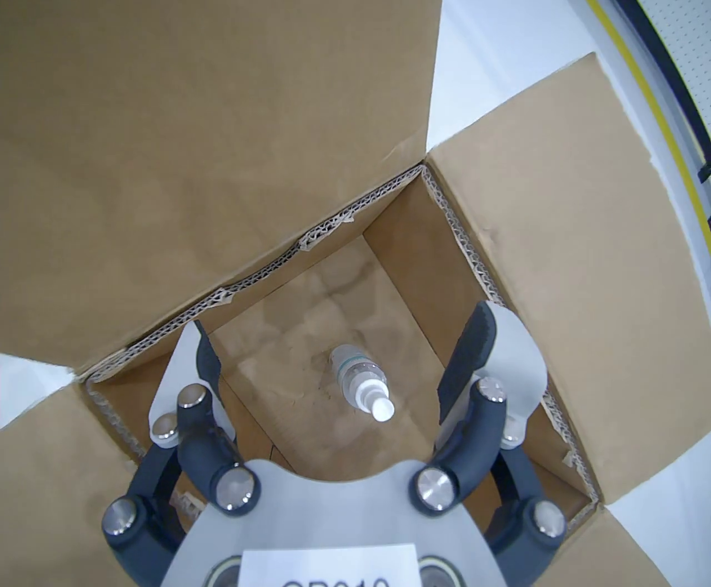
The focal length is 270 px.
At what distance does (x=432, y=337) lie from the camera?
0.30 meters

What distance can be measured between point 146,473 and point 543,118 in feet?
0.82

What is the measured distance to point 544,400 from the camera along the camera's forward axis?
0.608 ft

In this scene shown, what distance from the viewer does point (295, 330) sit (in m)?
0.30

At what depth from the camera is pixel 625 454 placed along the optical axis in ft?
0.59

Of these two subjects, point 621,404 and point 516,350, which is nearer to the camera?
point 516,350

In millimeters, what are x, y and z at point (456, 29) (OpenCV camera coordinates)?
(158, -375, 354)

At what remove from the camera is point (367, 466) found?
1.020 feet

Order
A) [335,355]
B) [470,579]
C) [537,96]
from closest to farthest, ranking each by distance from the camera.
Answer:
[470,579]
[537,96]
[335,355]

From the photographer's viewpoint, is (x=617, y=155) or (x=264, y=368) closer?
(x=617, y=155)

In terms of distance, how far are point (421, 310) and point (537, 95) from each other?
19.9cm

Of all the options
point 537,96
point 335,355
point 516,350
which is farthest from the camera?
point 335,355

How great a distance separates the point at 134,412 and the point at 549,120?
30.5cm

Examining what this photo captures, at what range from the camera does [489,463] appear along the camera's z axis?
6.1cm

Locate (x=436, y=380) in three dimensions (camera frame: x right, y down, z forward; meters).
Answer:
(0.109, 0.111, 0.325)

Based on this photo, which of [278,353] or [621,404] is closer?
[621,404]

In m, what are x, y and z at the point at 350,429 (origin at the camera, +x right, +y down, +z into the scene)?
(0.003, 0.161, 0.308)

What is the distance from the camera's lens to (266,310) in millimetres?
296

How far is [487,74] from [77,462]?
0.57 metres

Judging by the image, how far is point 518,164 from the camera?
158 mm

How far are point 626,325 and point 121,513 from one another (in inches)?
10.50

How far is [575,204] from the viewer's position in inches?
6.33

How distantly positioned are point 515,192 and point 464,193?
32 millimetres
